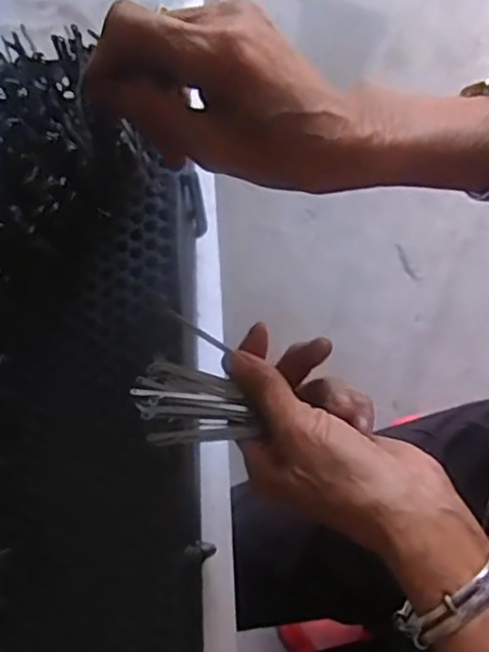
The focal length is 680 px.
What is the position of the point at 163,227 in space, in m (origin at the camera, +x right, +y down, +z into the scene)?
(-0.049, -0.058, 0.411)

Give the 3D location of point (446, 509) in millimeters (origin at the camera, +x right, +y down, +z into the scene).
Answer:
(91, 84, 303)

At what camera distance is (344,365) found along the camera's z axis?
1.071 m

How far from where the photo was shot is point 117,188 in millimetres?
423

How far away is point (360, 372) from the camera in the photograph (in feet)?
3.518

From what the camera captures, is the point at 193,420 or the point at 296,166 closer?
the point at 296,166

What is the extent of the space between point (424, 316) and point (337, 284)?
0.162 m

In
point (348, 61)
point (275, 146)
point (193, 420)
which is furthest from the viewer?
point (348, 61)

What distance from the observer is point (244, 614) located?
54.7 centimetres

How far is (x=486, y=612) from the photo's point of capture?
0.289 m

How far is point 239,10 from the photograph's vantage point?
0.294 metres

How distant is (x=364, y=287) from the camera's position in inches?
44.20

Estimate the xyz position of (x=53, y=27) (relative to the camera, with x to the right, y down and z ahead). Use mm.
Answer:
(-153, -237, 553)

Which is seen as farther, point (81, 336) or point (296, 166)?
point (81, 336)

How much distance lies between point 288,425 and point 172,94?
0.541ft

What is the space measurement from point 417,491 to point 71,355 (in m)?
0.206

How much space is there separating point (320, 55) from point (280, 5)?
0.123m

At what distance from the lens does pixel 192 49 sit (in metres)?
0.285

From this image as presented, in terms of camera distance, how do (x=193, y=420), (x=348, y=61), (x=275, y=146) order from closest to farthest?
(x=275, y=146)
(x=193, y=420)
(x=348, y=61)

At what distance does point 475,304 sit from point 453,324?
5.4 centimetres

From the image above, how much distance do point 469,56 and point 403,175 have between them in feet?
3.584

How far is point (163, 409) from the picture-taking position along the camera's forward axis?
36.2 cm
